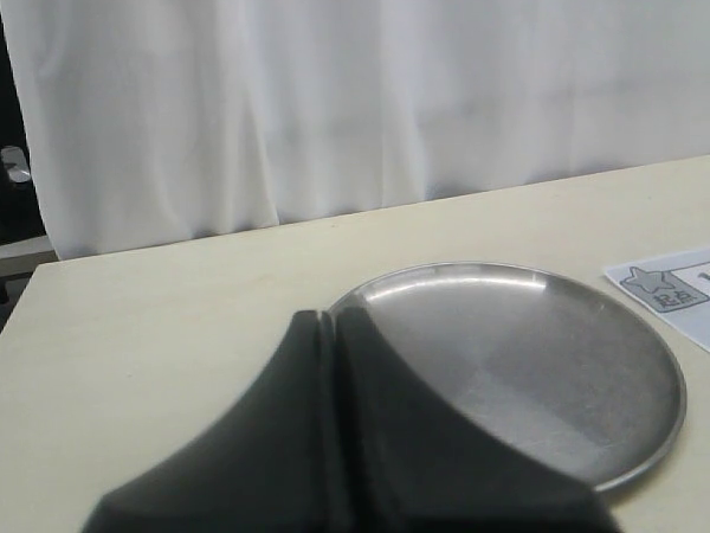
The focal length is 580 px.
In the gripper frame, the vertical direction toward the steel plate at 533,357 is down.
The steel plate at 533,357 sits 34.7 centimeters from the gripper's fingertips.
